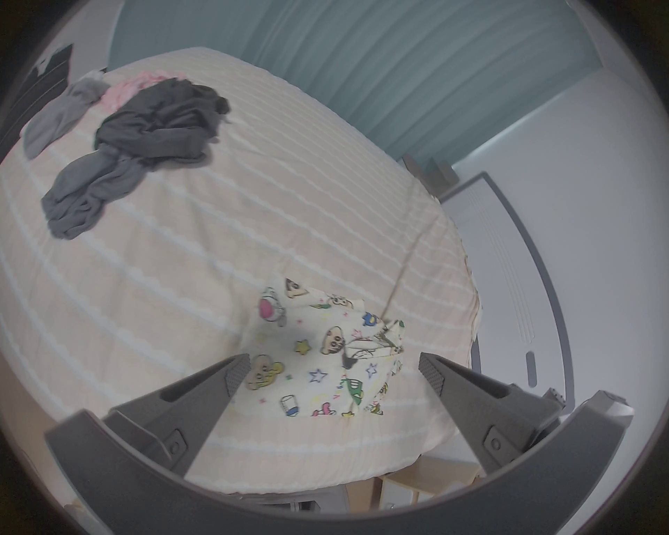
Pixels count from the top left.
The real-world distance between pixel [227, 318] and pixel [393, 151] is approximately 165.1 cm.
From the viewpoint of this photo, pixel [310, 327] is 25.1 cm away.
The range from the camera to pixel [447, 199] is 119.3 cm.
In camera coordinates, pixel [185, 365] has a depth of 17.0 cm.
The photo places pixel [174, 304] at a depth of 19.0 cm.
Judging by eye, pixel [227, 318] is 22.7 cm from the camera.
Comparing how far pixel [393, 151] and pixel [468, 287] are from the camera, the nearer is pixel [468, 287].
